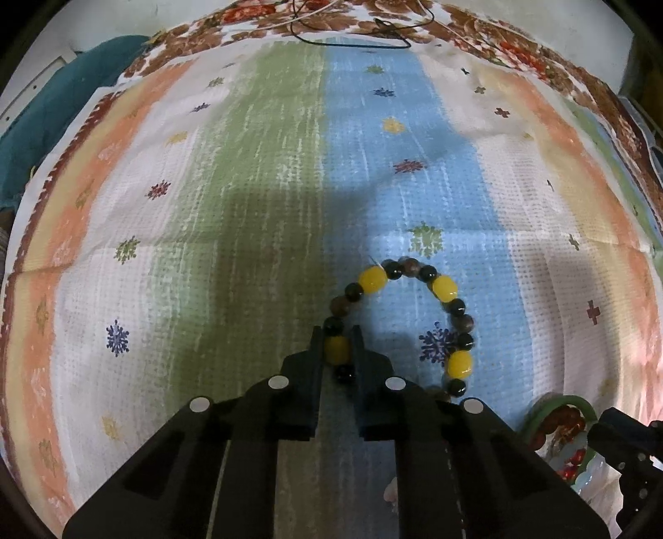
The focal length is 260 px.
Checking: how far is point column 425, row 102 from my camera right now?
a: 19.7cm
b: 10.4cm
a
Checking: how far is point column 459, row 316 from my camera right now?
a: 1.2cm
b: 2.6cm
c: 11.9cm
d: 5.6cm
c
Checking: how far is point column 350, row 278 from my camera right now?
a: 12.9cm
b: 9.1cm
a
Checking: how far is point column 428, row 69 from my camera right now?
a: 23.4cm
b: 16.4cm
a
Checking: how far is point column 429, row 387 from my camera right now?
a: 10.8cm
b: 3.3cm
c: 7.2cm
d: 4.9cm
a
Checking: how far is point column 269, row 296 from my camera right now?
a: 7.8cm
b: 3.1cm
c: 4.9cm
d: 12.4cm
d
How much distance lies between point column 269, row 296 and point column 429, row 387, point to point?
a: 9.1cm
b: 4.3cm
a
